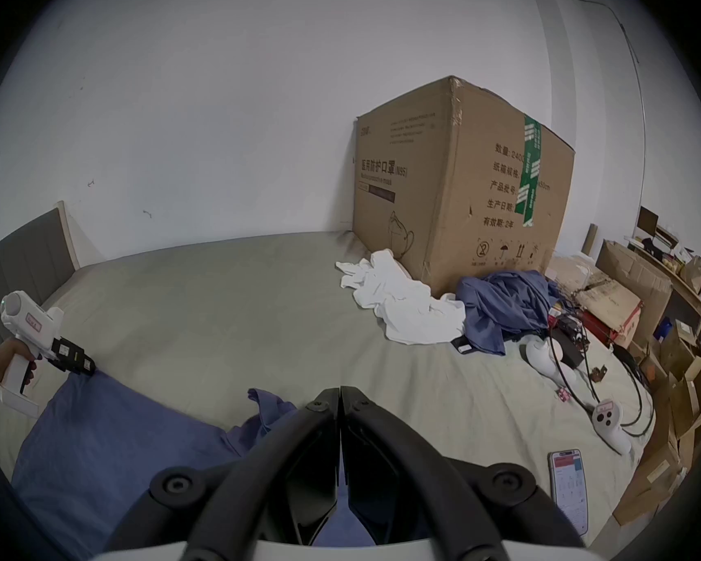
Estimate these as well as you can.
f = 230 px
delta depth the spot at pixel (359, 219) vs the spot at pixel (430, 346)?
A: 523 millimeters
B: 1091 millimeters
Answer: A: 523 millimeters
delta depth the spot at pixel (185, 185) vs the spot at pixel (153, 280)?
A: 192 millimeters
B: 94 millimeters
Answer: A: 192 millimeters
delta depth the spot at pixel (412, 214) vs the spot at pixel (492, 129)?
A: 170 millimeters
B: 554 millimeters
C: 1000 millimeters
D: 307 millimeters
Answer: A: 170 millimeters
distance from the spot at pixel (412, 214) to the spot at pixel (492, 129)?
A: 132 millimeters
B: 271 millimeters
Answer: B: 271 millimeters
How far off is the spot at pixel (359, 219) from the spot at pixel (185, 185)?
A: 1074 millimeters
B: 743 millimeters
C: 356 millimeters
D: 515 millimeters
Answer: B: 743 millimeters
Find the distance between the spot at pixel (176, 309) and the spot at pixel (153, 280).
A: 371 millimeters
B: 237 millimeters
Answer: B: 237 millimeters
